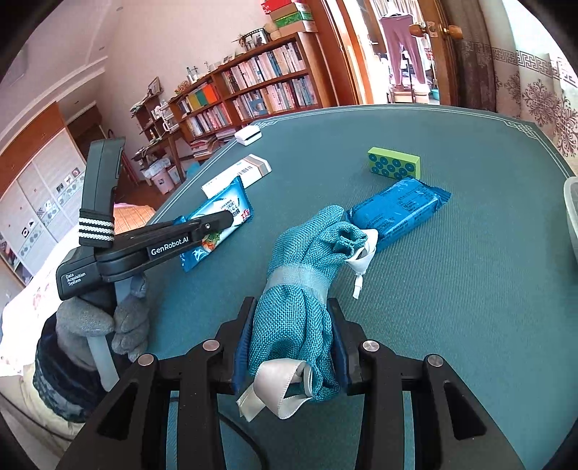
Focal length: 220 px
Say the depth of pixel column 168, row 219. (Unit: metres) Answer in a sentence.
In camera coordinates, pixel column 168, row 219 has a depth of 0.361m.
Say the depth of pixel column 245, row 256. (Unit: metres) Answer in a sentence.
In camera coordinates, pixel column 245, row 256 has a depth of 0.224m.
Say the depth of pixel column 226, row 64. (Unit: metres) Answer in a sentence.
In camera coordinates, pixel column 226, row 64 has a depth of 1.205m.
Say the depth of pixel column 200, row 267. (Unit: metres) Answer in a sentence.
In camera coordinates, pixel column 200, row 267 has a depth of 0.238m.
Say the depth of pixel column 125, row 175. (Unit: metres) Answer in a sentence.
In camera coordinates, pixel column 125, row 175 has a depth of 4.031m.
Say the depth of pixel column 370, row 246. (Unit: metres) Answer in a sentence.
In camera coordinates, pixel column 370, row 246 has a depth of 0.120m.
